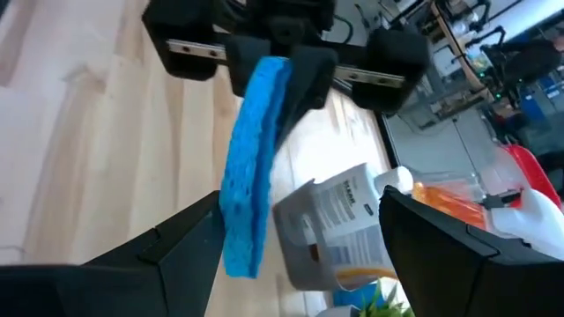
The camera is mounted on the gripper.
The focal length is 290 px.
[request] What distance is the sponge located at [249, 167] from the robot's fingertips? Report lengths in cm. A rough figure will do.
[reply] Something like 3 centimetres.
